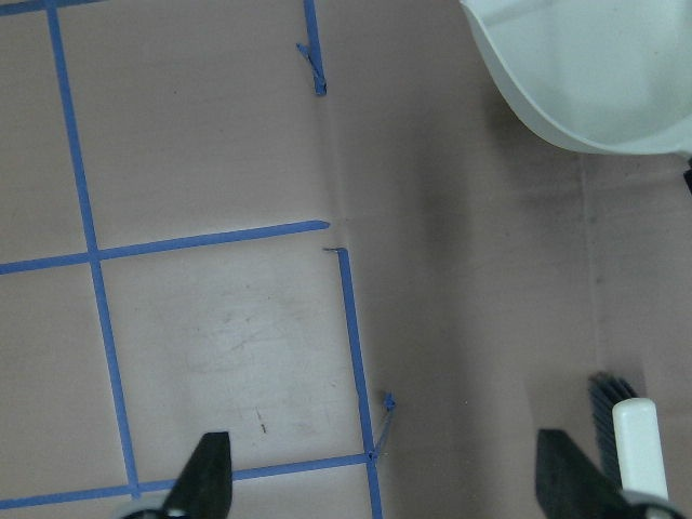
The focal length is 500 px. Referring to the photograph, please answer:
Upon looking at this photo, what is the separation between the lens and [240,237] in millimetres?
485

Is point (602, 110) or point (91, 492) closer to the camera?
point (602, 110)

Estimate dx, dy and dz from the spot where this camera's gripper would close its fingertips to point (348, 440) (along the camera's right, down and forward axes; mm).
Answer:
(-13, 121, 341)

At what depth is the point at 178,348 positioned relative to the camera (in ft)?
1.62

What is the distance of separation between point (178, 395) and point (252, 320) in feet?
0.34

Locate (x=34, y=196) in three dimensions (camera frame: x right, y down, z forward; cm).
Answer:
(-30.3, -6.3, 48.2)

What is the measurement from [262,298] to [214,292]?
0.05 m

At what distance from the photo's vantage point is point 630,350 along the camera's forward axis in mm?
496

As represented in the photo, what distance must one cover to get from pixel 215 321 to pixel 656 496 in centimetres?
43.3

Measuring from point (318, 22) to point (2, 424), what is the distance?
19.76 inches

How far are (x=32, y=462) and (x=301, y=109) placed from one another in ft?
1.45

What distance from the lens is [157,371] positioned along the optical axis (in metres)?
0.49

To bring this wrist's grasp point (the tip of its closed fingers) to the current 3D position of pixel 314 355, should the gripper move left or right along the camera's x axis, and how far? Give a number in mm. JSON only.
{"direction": "left", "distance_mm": 47}

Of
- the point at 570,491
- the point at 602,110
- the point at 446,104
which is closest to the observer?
the point at 570,491

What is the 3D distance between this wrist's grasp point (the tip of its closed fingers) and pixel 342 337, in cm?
33.4

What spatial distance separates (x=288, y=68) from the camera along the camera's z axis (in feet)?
1.56

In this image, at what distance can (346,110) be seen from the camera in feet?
1.57

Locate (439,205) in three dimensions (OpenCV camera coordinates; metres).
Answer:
(0.088, -0.054, 0.485)

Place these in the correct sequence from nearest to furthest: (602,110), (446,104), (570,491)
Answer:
(570,491) < (602,110) < (446,104)

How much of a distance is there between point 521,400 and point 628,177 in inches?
9.48

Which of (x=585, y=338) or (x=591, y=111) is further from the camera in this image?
(x=585, y=338)

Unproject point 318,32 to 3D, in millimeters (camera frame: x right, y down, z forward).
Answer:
(-29, -216, 473)

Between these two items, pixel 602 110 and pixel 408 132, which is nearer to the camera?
pixel 602 110

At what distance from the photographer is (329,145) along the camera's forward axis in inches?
18.92

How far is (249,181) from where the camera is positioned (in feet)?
1.58

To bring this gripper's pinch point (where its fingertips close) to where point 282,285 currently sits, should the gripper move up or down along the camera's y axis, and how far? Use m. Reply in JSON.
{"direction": "up", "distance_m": 0.034}

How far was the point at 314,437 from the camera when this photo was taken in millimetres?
501
